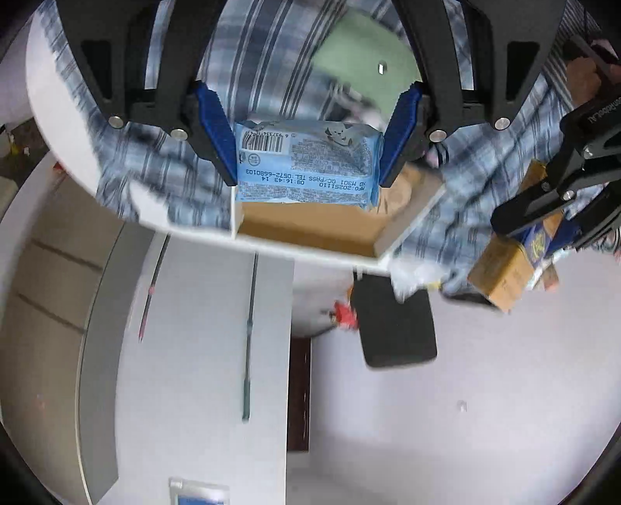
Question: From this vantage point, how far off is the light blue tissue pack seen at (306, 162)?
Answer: 3.9 inches

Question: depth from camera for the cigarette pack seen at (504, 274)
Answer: 3.6 inches

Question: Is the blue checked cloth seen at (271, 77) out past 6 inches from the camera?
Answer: Yes

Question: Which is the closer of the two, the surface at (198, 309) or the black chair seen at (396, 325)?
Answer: The black chair seen at (396, 325)

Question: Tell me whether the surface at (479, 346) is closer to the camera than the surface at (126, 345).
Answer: No

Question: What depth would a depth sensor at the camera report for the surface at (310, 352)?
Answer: 155.3 inches

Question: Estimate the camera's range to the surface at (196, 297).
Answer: 47.7 inches

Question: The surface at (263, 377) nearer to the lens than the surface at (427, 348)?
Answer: No

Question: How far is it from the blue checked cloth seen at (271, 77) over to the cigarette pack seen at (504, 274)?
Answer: 9.9 inches

